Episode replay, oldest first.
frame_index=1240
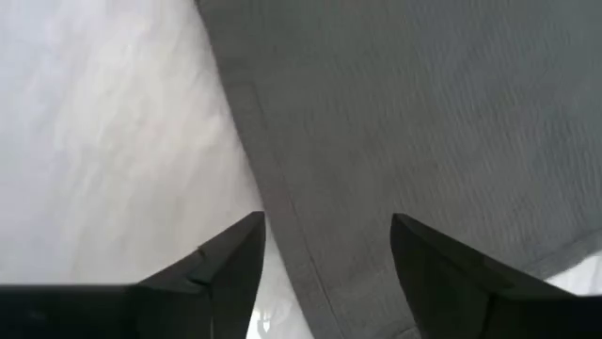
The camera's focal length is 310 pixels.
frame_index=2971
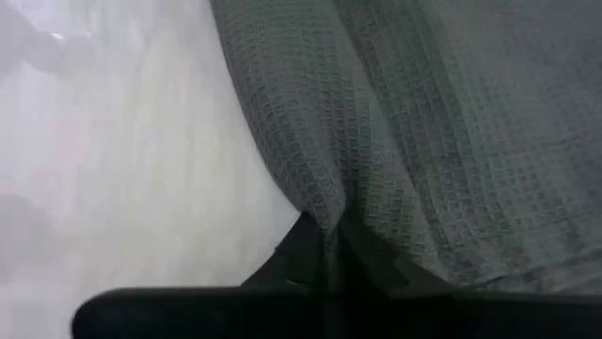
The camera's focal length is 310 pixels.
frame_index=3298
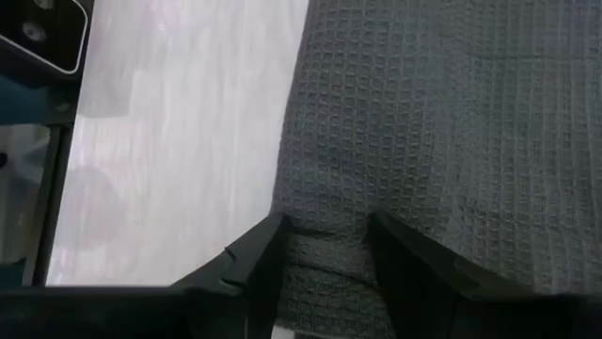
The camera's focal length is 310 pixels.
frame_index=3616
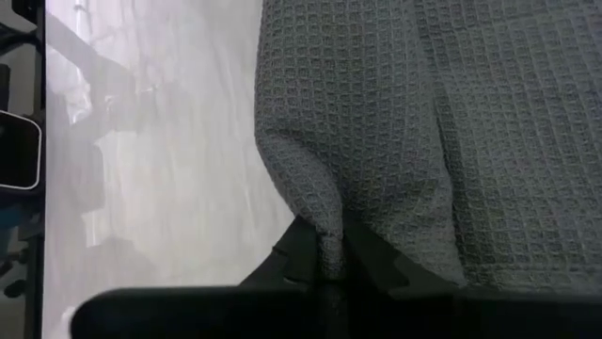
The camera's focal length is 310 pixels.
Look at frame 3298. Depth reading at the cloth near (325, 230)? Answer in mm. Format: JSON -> {"value_mm": 106}
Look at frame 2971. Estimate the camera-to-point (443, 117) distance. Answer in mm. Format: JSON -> {"value_mm": 120}
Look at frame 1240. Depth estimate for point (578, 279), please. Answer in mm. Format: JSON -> {"value_mm": 190}
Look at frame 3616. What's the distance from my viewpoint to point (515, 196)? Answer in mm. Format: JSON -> {"value_mm": 100}
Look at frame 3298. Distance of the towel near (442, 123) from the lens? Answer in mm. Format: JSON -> {"value_mm": 109}
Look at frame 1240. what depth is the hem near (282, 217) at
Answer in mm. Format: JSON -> {"value_mm": 155}
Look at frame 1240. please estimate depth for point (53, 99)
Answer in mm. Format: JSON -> {"value_mm": 135}
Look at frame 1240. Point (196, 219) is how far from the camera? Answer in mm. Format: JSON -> {"value_mm": 146}
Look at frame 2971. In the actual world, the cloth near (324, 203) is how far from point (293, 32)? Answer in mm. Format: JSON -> {"value_mm": 65}
